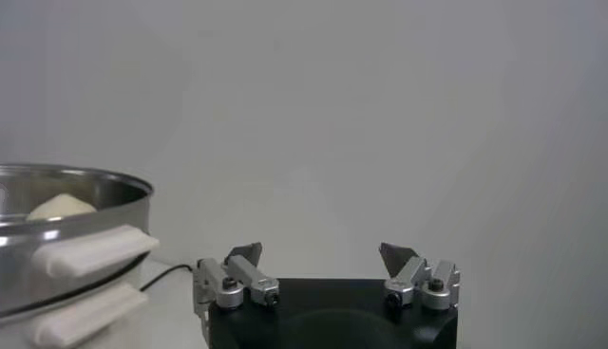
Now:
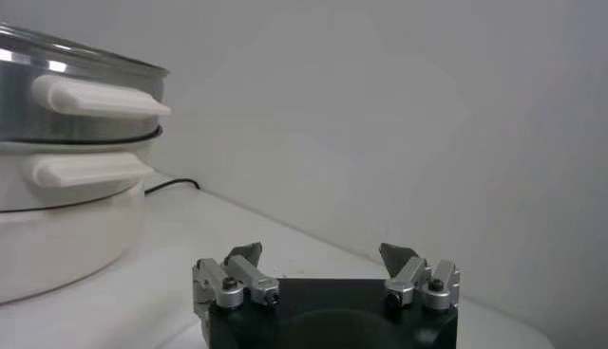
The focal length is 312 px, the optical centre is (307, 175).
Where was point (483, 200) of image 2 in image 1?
[461, 251]
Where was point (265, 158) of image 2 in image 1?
[253, 234]
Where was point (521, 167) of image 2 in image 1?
[489, 216]
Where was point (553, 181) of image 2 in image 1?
[520, 226]
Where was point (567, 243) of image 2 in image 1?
[546, 281]
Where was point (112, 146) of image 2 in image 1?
[107, 284]
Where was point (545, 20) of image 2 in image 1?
[482, 87]
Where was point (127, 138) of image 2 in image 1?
[120, 270]
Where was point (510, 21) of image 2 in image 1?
[452, 90]
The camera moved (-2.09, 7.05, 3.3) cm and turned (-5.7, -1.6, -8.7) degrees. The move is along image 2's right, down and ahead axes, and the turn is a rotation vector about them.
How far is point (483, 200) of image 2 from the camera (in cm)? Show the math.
Match in image 1: (461, 251)
Lens distortion: small
Corrected for the turn = (461, 251) rotated by (5.7, 1.6, 8.7) degrees = (457, 242)
Shift in y = 242 - 200 = 42 px
Pixels from centre = 242 - 175 = 67 px
Depth = (focal length * move down - pixels from centre * move ahead) / shift = (312 * 7.05 - 67 * 3.3) / 42 = (2199.6 - 221.1) / 42 = 1978.5 / 42 = 47.1 cm
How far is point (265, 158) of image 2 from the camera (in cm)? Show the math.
Match in image 1: (253, 234)
Lens distortion: small
Corrected for the turn = (253, 234) rotated by (5.7, 1.6, 8.7) degrees = (257, 194)
Shift in y = 194 - 158 = 36 px
Pixels from centre = 194 - 175 = 19 px
Depth = (focal length * move down - pixels from centre * move ahead) / shift = (312 * 7.05 - 19 * 3.3) / 36 = (2199.6 - 62.7) / 36 = 2136.9 / 36 = 59.4 cm
